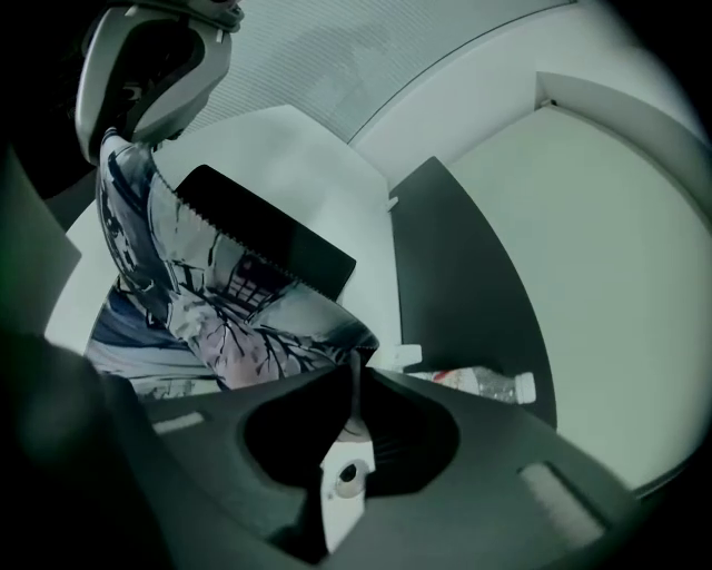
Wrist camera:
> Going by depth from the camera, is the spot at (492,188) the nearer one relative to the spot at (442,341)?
no
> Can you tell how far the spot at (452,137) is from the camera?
60.2 cm
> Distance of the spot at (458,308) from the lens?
26.6 cm
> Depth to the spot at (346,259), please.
32.9 cm
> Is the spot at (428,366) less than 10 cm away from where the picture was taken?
no
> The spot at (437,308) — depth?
30.0 cm
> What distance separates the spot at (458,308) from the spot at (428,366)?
11.4 cm
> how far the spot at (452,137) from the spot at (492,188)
39.0 cm
